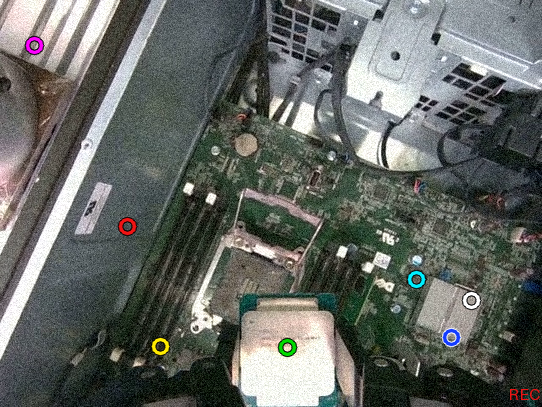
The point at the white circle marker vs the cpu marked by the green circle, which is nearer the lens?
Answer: the cpu marked by the green circle
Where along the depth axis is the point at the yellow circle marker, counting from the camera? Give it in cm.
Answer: 28.2 cm
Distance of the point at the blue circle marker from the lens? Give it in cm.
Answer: 27.0 cm
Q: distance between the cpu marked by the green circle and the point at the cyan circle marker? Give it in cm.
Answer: 17.4 cm
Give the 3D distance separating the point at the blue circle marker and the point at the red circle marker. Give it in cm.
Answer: 26.6 cm
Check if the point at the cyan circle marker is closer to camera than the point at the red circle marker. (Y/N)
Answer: N
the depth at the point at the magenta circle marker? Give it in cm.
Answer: 33.3 cm
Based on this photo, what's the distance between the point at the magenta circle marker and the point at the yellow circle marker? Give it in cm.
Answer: 31.8 cm
